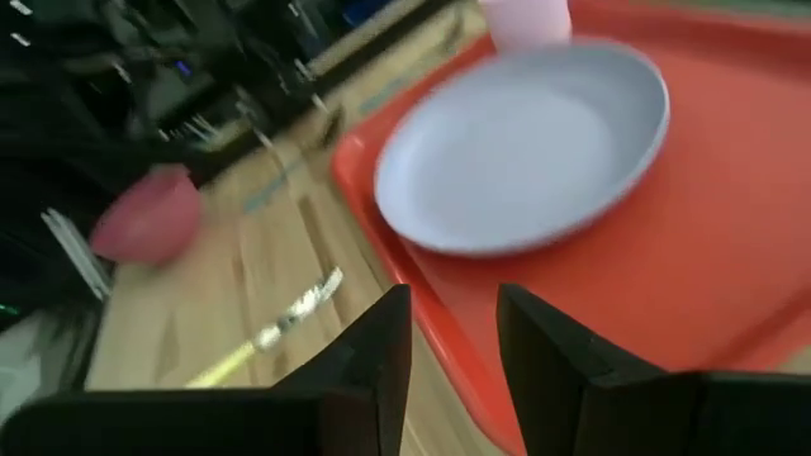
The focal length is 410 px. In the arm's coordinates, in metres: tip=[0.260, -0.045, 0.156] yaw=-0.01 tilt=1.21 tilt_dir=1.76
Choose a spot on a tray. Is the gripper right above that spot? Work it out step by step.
Tray: pixel (682, 276)
Going straight down, the gripper lands: below the picture
Offset right in the picture: about 0.085 m
Offset up in the picture: about 0.093 m
Picture right, in the arm's axes = (cos(yaw), sin(yaw)) = (cos(-0.01), sin(-0.01)) = (1.000, -0.010)
Picture up, in the arm's axes = (-sin(yaw), cos(yaw)) = (0.010, 1.000)
Move = offset right * picture right + offset up * picture up = 0.085 * (1.000, -0.010) + 0.093 * (0.010, 1.000) = (0.086, 0.092) m
Target = tip + move = (0.260, -0.045) + (0.086, 0.092) = (0.346, 0.047) m
Distance to move = sqrt(0.086^2 + 0.092^2) = 0.126 m
Lined up (within 0.02 m)? 0.126 >= 0.02, so no
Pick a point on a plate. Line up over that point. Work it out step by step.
Plate: pixel (522, 150)
Going straight down, the gripper lands: below the picture
Offset right in the picture: about 0.021 m
Offset up in the picture: about 0.256 m
Picture right, in the arm's axes = (cos(yaw), sin(yaw)) = (cos(-0.01), sin(-0.01)) = (1.000, -0.010)
Picture up, in the arm's axes = (-sin(yaw), cos(yaw)) = (0.010, 1.000)
Move = offset right * picture right + offset up * picture up = 0.021 * (1.000, -0.010) + 0.256 * (0.010, 1.000) = (0.024, 0.256) m
Target = tip + move = (0.260, -0.045) + (0.024, 0.256) = (0.284, 0.211) m
Distance to move = sqrt(0.024^2 + 0.256^2) = 0.257 m
Already lined up (within 0.02 m)? 0.257 >= 0.02, so no
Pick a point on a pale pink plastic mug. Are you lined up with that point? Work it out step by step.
Pale pink plastic mug: pixel (527, 23)
Going straight down, the gripper lands: below the picture
Offset right in the picture: about 0.070 m
Offset up in the picture: about 0.378 m
Picture right, in the arm's axes = (cos(yaw), sin(yaw)) = (cos(-0.01), sin(-0.01)) = (1.000, -0.010)
Picture up, in the arm's axes = (-sin(yaw), cos(yaw)) = (0.010, 1.000)
Move = offset right * picture right + offset up * picture up = 0.070 * (1.000, -0.010) + 0.378 * (0.010, 1.000) = (0.074, 0.377) m
Target = tip + move = (0.260, -0.045) + (0.074, 0.377) = (0.334, 0.332) m
Distance to move = sqrt(0.074^2 + 0.377^2) = 0.384 m
Lined up (within 0.02 m)? 0.384 >= 0.02, so no
